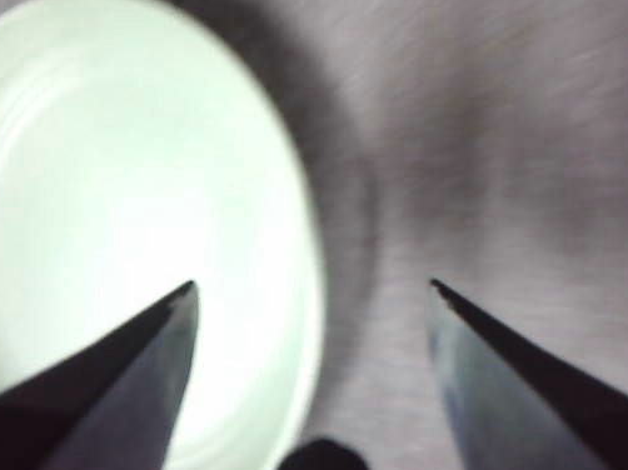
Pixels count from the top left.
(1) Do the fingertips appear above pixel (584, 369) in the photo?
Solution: Yes.
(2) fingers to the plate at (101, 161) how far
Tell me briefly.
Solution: Close to 145 mm.
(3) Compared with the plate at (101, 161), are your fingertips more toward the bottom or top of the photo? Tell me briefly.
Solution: The fingertips are closer to the bottom edge than the plate at (101, 161).
